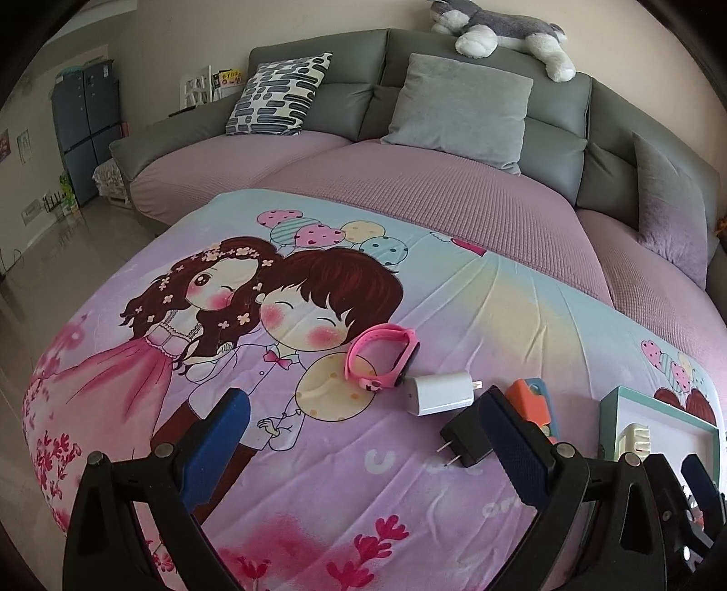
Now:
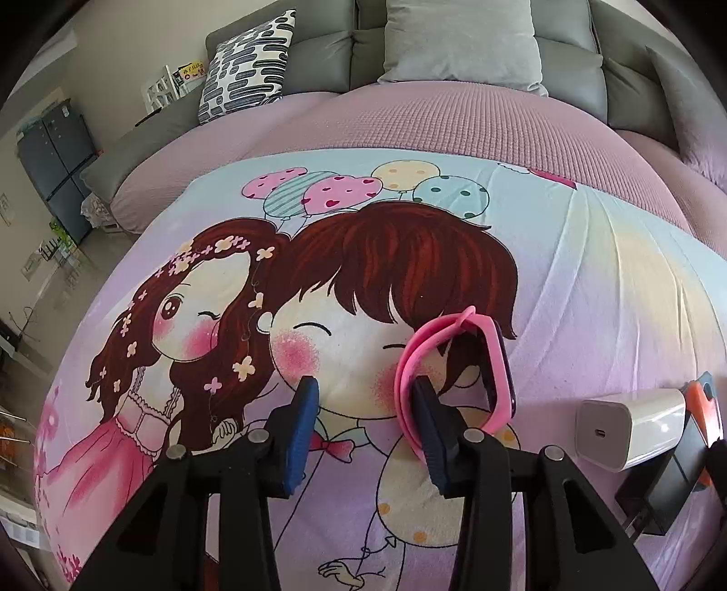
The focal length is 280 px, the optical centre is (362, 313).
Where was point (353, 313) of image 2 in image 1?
[307, 301]
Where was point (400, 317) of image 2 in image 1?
[329, 306]
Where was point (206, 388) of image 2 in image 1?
[219, 325]
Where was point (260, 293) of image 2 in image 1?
[260, 283]
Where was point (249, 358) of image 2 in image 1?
[247, 314]
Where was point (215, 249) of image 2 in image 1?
[236, 252]
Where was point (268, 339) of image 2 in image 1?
[260, 306]
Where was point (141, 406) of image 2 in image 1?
[170, 331]
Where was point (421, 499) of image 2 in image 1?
[318, 394]
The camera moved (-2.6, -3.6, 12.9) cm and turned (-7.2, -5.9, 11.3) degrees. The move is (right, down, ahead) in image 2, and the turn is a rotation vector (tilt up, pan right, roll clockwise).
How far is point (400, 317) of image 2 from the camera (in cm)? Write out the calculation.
Same point in image 1: (329, 306)
Lens distortion: small
With the camera's turn undone = (329, 306) rotated by (7.2, 5.9, -11.3) degrees = (353, 275)
Shift in x = 353 - 400 = -47 px
Pixels from centre = 353 - 362 = -9 px
Depth = (focal length * move right - pixels from centre * move ahead) / shift = (280 * (-2.6) - (-9) * 12.9) / (-47) = (-728 - (-116.1)) / (-47) = -611.9 / (-47) = 13.0 cm
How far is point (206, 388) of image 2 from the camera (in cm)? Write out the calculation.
Same point in image 1: (219, 325)
Lens distortion: too large to triangulate
Depth by eye: about 13.2 cm
